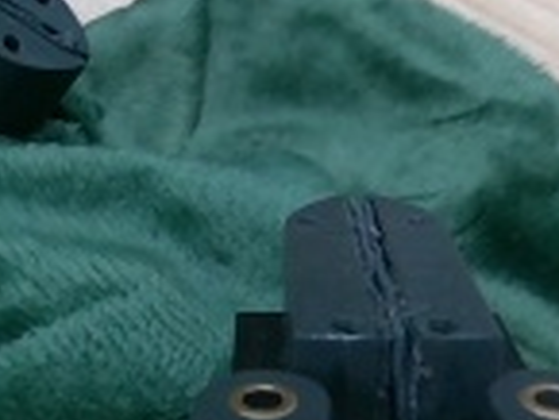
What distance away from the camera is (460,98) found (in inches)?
5.44

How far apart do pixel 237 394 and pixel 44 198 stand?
5.5cm

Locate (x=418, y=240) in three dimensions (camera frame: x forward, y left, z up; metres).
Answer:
(0.095, -0.016, -0.003)

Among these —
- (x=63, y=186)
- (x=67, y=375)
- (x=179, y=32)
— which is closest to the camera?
(x=67, y=375)

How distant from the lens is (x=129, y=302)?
0.097 meters

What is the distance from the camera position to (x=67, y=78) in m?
0.129

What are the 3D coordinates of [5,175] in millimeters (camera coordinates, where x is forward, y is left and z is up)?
(116, 38, 5)

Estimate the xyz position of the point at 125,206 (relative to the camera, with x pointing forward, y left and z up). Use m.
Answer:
(0.114, 0.021, 0.001)

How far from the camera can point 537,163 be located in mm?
119

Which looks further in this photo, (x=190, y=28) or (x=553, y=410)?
(x=190, y=28)

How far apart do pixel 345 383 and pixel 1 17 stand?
0.287ft

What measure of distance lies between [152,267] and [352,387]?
0.118 feet

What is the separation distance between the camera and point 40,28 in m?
0.137

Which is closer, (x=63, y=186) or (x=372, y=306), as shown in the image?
(x=372, y=306)

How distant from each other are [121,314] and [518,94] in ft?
0.244

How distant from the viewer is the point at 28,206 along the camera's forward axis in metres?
0.114

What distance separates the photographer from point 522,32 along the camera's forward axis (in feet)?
0.740

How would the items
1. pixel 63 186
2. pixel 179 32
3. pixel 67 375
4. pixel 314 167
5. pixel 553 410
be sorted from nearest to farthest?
pixel 553 410
pixel 67 375
pixel 63 186
pixel 314 167
pixel 179 32

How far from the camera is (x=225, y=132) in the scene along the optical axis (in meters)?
0.161

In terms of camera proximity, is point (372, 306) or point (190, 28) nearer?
point (372, 306)

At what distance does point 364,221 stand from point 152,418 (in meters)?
0.035

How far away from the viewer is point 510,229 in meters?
0.120
